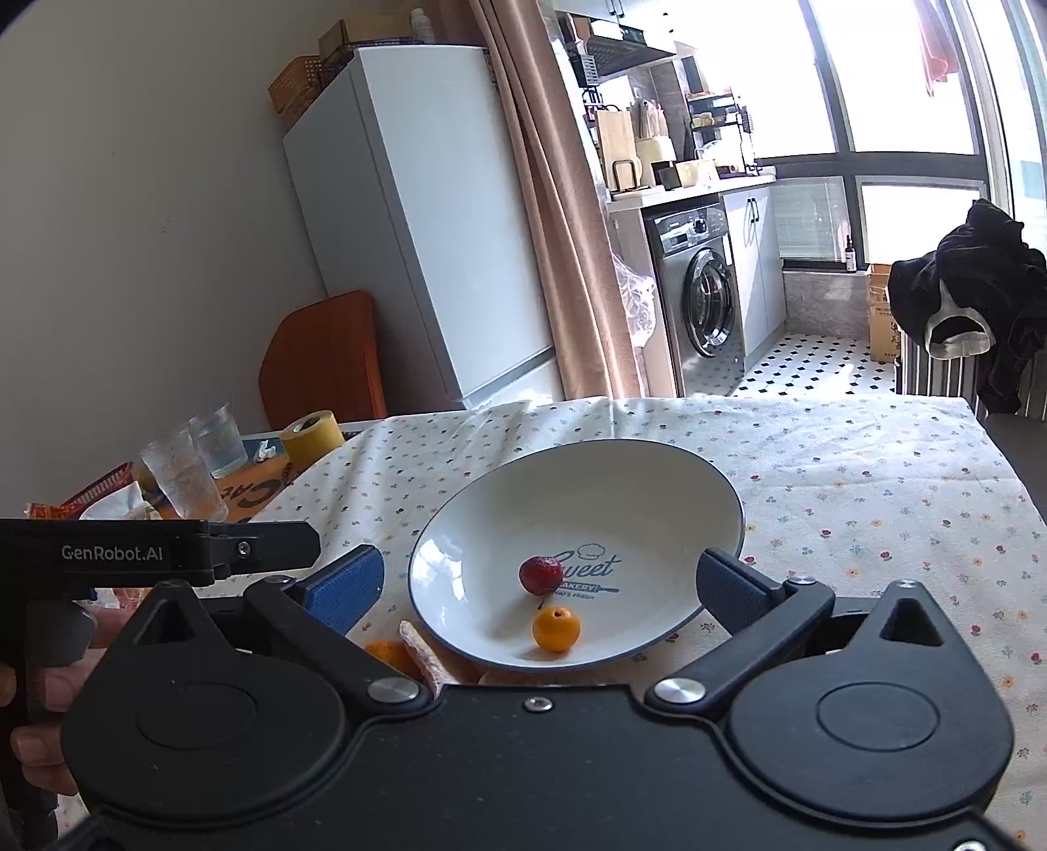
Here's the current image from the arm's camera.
Please compare the yellow tape roll and the white plate and say which is nearer to the camera. Answer in a sentence.
Answer: The white plate is in front.
Please compare the fridge and the small red fruit at (540, 574) and say which is nearer to the camera. Answer in a sentence.
Answer: The small red fruit is in front.
What's the small red fruit at (540, 574)'s width? Tell me briefly.
Answer: roughly 1 inch
Any idea how far the yellow tape roll at (311, 435) is from the small red fruit at (540, 574)? Answer in a sentence.
Answer: The distance is about 16 inches.
